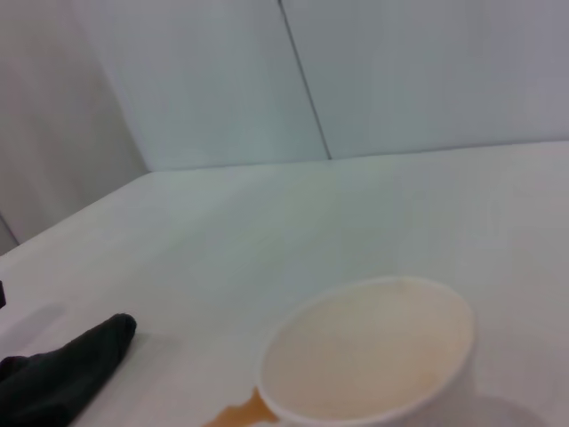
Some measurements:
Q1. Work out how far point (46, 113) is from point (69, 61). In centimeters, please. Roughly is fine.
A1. 23 cm

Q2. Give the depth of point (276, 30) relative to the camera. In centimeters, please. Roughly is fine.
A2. 56 cm

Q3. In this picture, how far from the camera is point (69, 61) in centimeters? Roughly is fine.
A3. 116 cm

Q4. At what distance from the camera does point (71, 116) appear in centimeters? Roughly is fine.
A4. 128 cm

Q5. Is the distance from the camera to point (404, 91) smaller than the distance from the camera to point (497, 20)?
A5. no

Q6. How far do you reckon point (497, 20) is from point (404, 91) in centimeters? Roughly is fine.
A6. 10 cm

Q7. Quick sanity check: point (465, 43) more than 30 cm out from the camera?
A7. yes

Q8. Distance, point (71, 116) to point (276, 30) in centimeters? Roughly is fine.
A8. 88 cm

